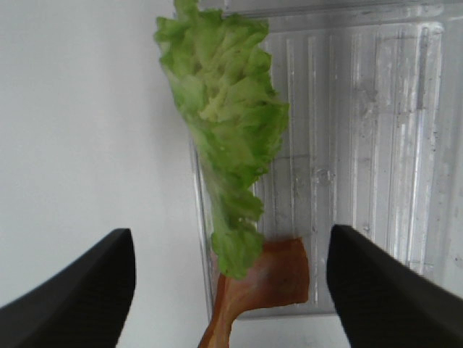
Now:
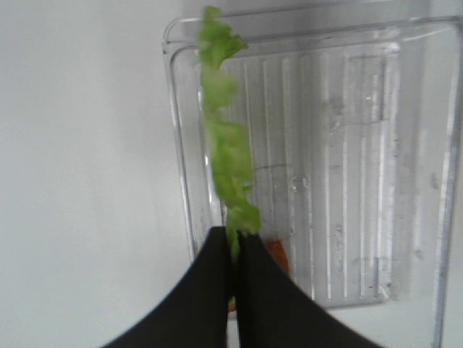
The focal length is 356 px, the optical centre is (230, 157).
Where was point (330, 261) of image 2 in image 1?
hidden
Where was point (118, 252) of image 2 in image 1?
hidden
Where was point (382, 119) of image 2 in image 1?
[420, 108]
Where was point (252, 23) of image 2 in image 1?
out of view
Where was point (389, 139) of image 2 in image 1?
[427, 130]
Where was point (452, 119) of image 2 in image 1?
out of view
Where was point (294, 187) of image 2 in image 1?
[318, 180]
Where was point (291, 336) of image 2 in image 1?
on the gripper
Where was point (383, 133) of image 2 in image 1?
[420, 123]
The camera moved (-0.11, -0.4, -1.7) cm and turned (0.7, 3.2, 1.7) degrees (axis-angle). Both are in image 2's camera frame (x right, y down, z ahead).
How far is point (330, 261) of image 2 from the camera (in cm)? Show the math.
In image 1: hidden, so can't triangulate
Depth ≈ 23.9 cm
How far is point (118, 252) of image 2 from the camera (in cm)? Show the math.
In image 1: hidden, so can't triangulate
Depth ≈ 23.4 cm
